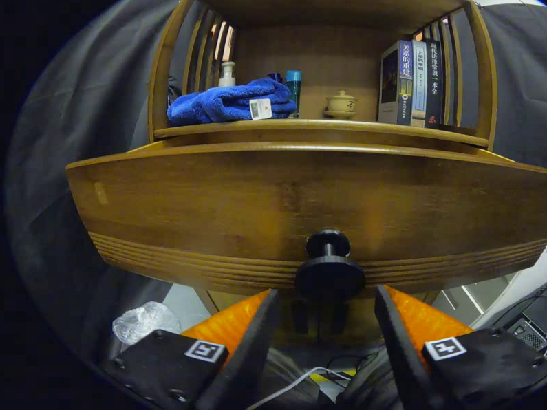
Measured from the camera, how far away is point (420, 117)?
39.9 centimetres

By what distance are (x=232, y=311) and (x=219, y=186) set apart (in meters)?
0.09

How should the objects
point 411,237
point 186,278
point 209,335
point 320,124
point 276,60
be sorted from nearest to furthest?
point 209,335
point 411,237
point 186,278
point 320,124
point 276,60

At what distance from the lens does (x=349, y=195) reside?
132 millimetres

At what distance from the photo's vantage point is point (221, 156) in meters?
0.14

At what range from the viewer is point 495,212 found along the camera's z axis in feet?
0.37

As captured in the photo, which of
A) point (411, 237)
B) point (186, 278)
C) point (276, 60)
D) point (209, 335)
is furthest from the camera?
point (276, 60)

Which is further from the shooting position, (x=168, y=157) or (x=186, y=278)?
(x=186, y=278)

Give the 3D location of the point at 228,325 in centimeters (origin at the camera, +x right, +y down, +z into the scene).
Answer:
(-3.0, 7.4, 10.2)

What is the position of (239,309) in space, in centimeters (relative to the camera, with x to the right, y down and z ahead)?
(-2.5, 7.2, 12.0)

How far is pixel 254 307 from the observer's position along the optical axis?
4.87 inches

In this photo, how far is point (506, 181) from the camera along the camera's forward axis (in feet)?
0.32

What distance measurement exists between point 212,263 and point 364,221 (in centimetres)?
13.0

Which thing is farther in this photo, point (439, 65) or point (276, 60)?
point (276, 60)

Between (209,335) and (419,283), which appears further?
(419,283)

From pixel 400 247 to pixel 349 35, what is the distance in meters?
0.78

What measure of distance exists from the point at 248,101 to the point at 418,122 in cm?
39.3

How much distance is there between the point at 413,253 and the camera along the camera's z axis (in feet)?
0.47

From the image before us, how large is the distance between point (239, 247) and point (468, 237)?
189 millimetres

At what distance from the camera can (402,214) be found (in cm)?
13.1

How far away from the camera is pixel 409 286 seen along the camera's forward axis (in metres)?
0.16

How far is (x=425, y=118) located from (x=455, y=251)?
43.4 cm

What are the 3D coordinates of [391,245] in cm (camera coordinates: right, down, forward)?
(8.5, 3.5, 14.4)
